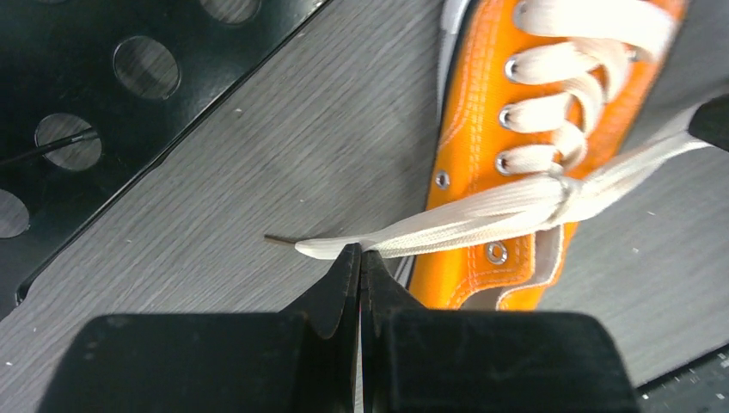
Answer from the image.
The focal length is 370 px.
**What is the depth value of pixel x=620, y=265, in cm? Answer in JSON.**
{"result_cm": 21.5}

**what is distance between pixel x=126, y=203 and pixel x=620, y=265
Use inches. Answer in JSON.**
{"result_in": 10.8}

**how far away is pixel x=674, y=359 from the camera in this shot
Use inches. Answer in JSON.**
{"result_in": 9.7}

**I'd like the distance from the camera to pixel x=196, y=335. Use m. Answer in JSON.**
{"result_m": 0.033}

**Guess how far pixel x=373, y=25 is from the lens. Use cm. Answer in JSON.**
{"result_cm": 16.0}

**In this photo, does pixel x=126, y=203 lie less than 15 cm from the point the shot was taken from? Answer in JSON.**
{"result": false}

